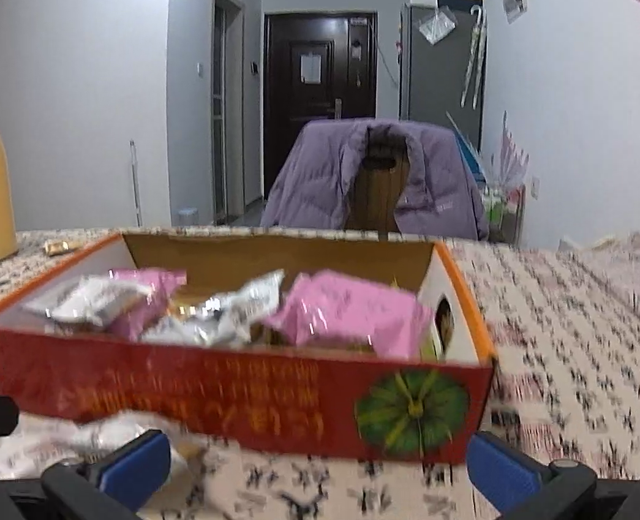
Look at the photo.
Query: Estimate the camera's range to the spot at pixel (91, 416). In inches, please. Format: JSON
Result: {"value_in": 9.8}
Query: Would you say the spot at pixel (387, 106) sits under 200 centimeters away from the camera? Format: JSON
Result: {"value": false}
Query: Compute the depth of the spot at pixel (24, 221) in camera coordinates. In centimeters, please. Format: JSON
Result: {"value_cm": 294.7}
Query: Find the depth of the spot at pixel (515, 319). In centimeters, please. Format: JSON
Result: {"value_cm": 42.5}
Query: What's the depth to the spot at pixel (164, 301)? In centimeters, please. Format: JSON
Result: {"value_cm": 32.6}
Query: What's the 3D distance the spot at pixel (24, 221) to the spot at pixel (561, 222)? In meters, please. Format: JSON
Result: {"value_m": 3.439}
